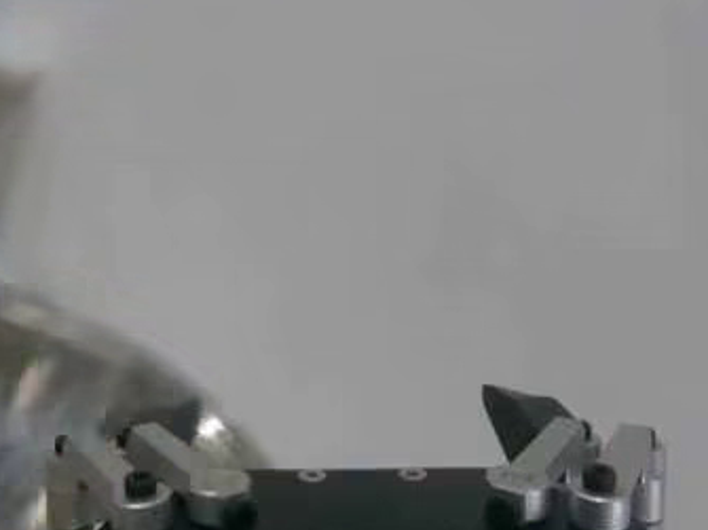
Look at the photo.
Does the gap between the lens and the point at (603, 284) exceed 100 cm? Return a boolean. False
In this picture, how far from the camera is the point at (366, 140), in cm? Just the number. 58.9
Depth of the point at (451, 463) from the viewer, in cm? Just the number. 52.1
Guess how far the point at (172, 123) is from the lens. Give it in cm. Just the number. 71.2
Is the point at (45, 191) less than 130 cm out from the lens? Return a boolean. True
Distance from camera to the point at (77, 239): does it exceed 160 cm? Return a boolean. False
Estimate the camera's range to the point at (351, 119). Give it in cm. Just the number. 59.9
